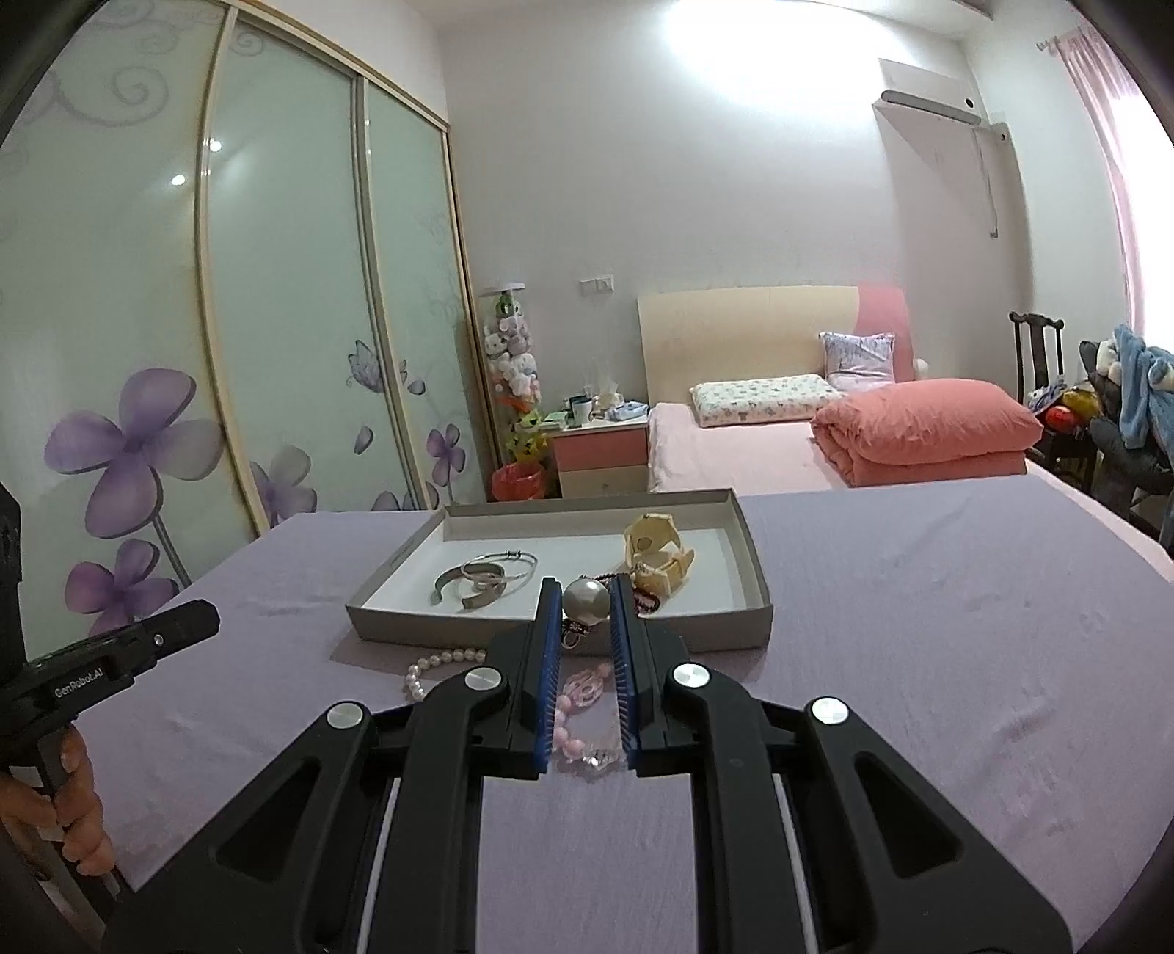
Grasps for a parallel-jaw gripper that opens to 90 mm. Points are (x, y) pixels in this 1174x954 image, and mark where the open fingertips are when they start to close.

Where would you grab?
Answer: [[456, 590], [523, 577]]

